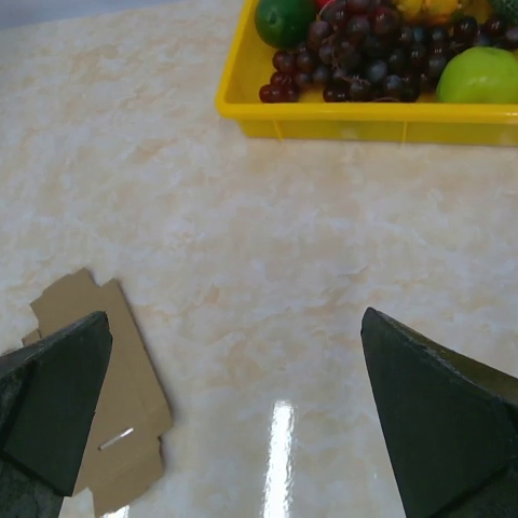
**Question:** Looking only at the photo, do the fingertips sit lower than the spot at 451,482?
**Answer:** No

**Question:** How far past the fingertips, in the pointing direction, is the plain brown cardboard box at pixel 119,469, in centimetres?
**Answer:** 2.2cm

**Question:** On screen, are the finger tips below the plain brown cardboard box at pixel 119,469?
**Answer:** No

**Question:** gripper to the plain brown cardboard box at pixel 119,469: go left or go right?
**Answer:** Left

